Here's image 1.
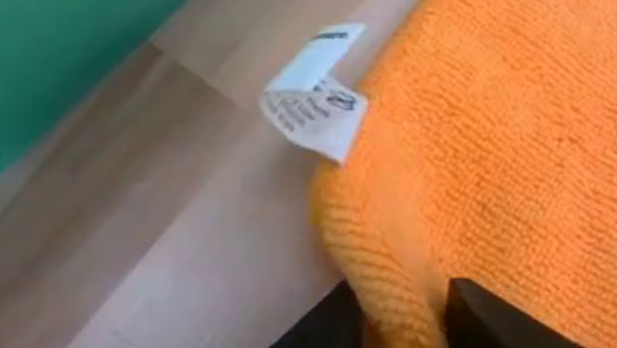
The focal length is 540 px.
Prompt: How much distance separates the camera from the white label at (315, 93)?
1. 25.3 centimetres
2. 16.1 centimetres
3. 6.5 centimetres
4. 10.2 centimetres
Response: 4

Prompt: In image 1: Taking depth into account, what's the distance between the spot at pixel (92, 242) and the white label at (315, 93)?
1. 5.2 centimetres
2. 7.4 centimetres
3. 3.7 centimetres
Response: 1

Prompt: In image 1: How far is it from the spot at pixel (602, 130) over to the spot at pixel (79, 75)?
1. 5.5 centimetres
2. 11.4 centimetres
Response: 2

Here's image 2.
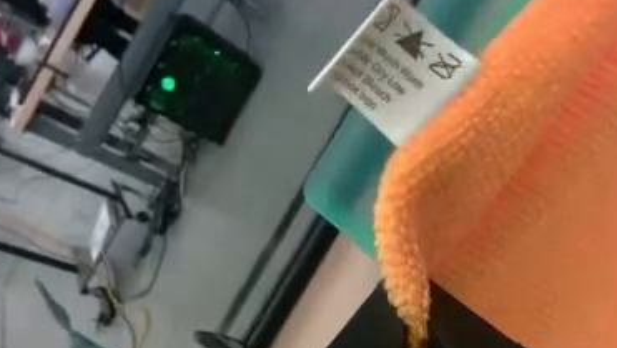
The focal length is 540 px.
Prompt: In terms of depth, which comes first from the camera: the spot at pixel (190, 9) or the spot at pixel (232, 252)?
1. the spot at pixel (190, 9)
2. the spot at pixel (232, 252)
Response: 2

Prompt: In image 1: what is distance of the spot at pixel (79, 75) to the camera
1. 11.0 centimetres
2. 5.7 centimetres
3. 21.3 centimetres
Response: 1

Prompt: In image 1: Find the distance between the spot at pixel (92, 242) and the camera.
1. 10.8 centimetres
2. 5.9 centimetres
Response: 1

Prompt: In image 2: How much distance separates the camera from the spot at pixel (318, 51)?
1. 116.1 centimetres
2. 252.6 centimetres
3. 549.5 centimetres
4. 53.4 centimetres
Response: 2

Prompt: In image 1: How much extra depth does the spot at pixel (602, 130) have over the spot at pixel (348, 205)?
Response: 2.3 centimetres

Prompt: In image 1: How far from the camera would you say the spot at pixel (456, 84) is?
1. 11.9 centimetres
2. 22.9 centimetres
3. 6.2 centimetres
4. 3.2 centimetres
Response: 1

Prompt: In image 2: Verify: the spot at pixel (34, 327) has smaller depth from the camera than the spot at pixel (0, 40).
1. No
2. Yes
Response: 1

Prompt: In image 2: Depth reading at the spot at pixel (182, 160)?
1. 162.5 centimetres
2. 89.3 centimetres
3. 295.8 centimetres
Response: 3

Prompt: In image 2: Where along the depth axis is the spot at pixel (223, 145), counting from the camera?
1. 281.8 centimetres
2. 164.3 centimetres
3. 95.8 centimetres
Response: 1

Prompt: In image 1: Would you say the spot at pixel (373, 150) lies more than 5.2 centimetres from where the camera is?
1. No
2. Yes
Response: 2

